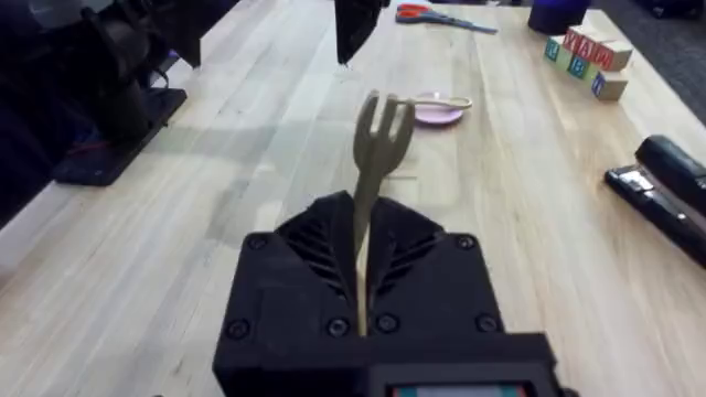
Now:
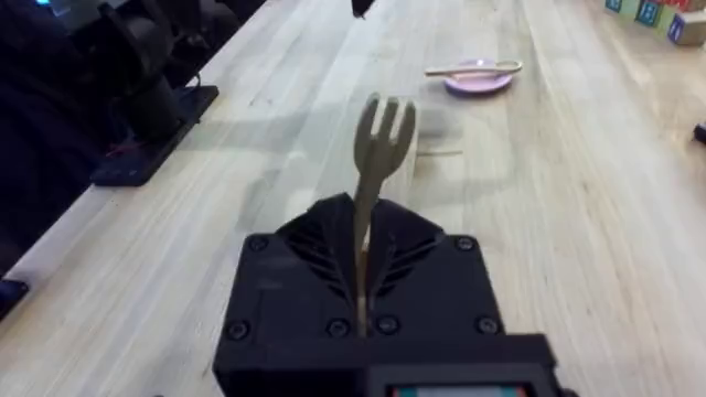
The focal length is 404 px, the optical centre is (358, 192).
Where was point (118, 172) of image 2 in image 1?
[83, 171]
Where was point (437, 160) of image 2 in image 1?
[394, 183]
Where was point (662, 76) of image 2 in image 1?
[584, 124]
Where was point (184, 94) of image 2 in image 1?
[151, 95]
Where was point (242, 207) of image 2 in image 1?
[211, 215]
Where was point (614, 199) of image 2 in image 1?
[539, 229]
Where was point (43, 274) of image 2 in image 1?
[4, 270]
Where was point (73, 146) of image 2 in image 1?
[8, 128]
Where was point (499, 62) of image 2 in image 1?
[452, 97]
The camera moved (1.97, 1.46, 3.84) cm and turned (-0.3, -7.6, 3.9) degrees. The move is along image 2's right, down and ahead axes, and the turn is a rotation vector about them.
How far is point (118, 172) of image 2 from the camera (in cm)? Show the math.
Same point in image 1: (83, 171)
Lens distortion: small
Without the rotation = (83, 171) rotated by (0.3, 7.6, -3.9) degrees = (154, 186)
Parallax in x = 154 − 118 = 36 px
Pixels from centre = 154 − 358 = -204 px
Depth = (focal length × move right − pixels from centre × move ahead) / parallax = (404 × 1.97 − (-204) × 3.84) / 36 = (795.88 − (-783.36)) / 36 = 1579.24 / 36 = 43.9 cm
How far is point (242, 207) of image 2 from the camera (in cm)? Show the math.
Same point in image 1: (211, 215)
Lens distortion: small
Without the rotation = (211, 215) rotated by (0.3, 7.6, -3.9) degrees = (271, 220)
Parallax in x = 271 − 242 = 29 px
Pixels from centre = 271 − 358 = -87 px
Depth = (focal length × move right − pixels from centre × move ahead) / parallax = (404 × 1.97 − (-87) × 3.84) / 29 = (795.88 − (-334.08)) / 29 = 1129.96 / 29 = 39.0 cm
